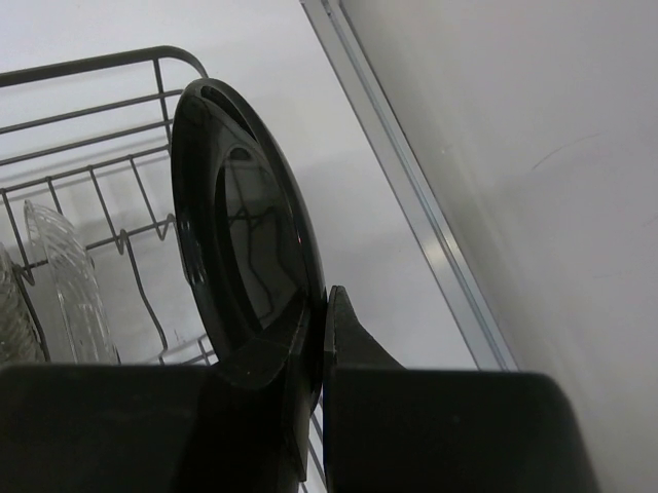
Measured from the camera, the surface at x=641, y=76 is 25 cm away.
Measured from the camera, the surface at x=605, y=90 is 27 cm away.
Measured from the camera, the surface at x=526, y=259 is 38 cm away.
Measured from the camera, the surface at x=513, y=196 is 37 cm away.
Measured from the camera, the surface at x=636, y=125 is 26 cm away.
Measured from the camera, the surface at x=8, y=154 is 32 cm away.
